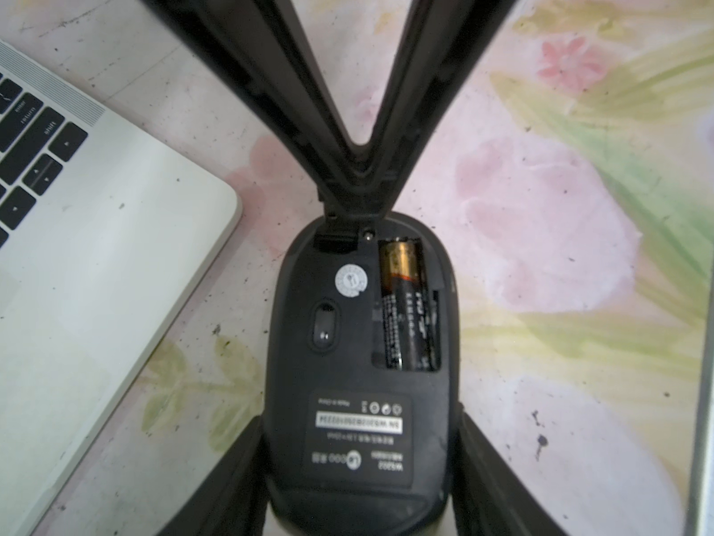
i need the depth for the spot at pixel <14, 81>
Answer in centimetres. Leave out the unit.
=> 16.2
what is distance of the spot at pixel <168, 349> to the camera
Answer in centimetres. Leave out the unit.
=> 12.9
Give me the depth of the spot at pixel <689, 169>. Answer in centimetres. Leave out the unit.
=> 11.9
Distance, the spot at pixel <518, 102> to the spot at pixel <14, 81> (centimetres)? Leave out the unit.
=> 26.3
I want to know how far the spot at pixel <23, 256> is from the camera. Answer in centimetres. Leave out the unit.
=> 13.8
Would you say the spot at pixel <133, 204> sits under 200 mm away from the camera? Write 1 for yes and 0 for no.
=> 1
